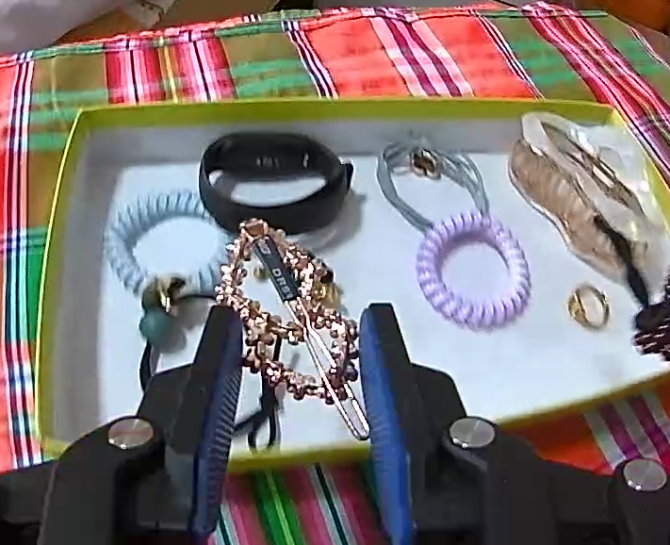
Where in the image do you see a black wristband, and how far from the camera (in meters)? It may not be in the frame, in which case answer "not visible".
(274, 180), 0.25 m
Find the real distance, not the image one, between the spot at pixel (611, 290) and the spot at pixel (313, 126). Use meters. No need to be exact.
0.16
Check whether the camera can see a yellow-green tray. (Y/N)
Y
